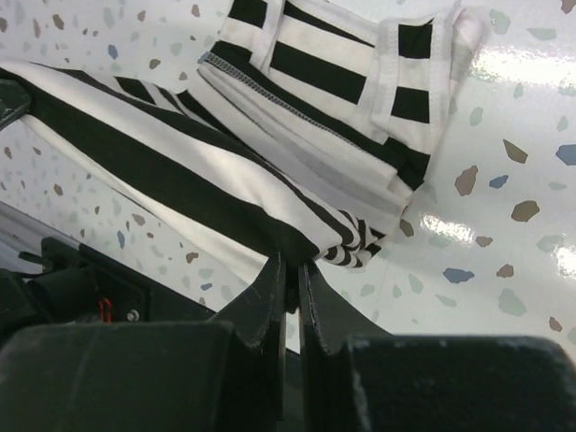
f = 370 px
Figure out whether the spot at pixel 544,283 or the spot at pixel 122,280 is nearer the camera. Answer: The spot at pixel 544,283
Figure out whether the spot at pixel 296,168 or the spot at pixel 30,314 is nearer the camera. Answer: The spot at pixel 296,168
Figure out whether the spot at pixel 465,65 or the spot at pixel 17,75 is nearer the camera. Answer: The spot at pixel 17,75
how far away is the spot at pixel 30,314 from the spot at pixel 410,142
In mm, please. Answer: ~380 mm
